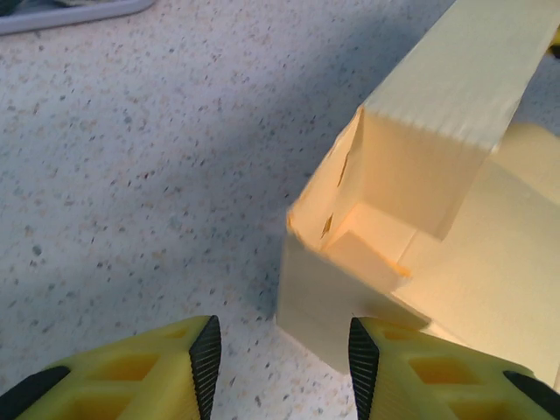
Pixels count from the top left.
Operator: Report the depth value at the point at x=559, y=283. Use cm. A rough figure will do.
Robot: 21
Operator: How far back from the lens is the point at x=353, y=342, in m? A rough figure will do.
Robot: 0.09
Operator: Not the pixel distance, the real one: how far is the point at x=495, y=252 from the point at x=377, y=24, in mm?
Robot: 202
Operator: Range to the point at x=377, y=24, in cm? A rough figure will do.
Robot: 28
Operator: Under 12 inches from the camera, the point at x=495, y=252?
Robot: yes
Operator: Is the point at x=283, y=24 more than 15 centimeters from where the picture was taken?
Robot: yes
